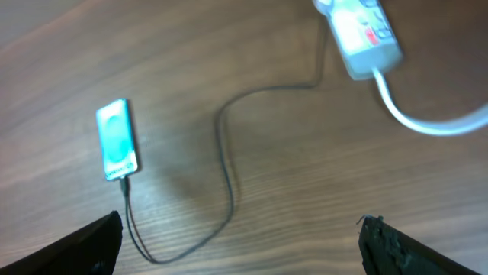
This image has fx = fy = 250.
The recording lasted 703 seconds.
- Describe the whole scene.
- A dark cable winds over a brown wooden surface, running between a small pale blue rectangular object on the left and a white box with a reddish spot at the top right. A thicker white cable leads from the box towards the right edge. The tips of two black gripper fingers show at the bottom corners, and the picture is a little blurry.
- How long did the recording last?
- It lasted 703 seconds.
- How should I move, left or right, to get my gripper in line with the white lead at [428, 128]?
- right
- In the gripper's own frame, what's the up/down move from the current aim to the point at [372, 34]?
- up 2.3 inches
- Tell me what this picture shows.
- It shows a brown wooden surface with a small pale blue rectangular object joined by a dark cable to a white box, seen from just above a black gripper.
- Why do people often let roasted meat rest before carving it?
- Resting helps the meat keep more of its juices when it is cut.
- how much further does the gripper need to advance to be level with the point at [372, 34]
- 11.6 inches
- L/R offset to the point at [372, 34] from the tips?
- right 7.0 inches
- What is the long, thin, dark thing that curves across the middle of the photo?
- It is a cable.
